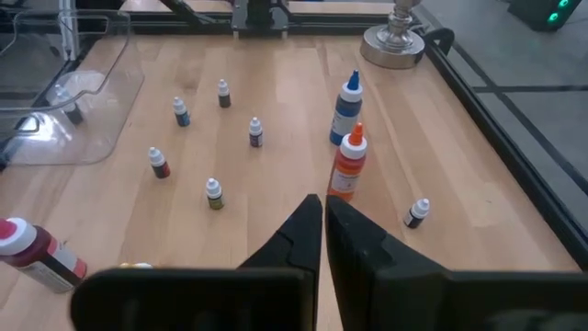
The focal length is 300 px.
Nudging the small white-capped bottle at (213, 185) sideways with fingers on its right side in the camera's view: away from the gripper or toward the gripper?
Away from the gripper
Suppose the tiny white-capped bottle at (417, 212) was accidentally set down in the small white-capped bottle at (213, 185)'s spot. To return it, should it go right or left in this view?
Right
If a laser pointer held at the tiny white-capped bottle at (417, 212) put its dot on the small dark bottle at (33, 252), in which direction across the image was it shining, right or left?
Left
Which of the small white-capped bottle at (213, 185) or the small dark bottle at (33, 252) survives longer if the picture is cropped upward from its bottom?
The small white-capped bottle
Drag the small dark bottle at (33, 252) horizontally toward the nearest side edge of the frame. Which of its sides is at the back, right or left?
Right
